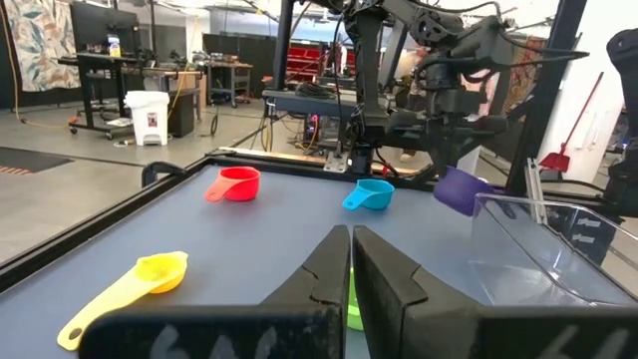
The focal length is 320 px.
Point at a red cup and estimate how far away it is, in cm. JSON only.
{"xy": [235, 185], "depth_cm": 58.1}
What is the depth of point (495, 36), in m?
0.45
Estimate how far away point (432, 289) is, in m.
0.06
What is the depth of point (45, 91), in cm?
477.3
